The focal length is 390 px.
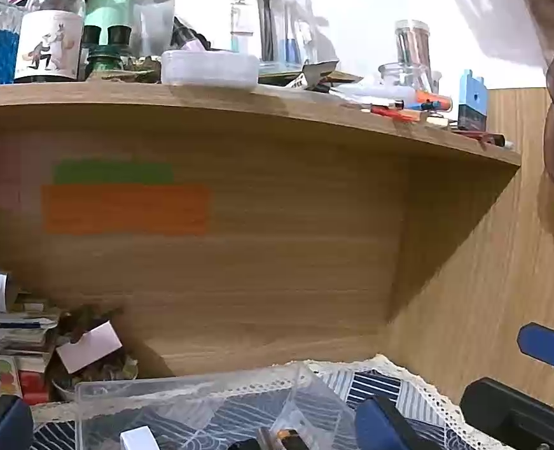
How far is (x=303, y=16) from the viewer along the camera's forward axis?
461 millimetres

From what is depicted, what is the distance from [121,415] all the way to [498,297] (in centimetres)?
47.0

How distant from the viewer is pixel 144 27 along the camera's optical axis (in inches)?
12.78

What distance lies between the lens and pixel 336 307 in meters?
0.588

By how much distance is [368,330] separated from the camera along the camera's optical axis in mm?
622

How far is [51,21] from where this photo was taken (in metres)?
0.227

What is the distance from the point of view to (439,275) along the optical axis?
20.70 inches

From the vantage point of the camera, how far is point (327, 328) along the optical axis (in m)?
0.588

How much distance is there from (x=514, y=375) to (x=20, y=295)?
1.996 ft

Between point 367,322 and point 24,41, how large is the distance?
1.949 feet

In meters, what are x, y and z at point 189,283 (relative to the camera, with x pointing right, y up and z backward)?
(-0.113, -0.075, -0.492)

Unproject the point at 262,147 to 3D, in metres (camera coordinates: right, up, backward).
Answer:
(-0.017, 0.100, -0.501)

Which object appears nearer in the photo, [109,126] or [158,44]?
[158,44]

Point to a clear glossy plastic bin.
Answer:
(195, 392)

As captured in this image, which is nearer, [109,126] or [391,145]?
[109,126]

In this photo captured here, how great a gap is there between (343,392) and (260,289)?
18.6 cm

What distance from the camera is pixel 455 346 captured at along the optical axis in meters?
0.484
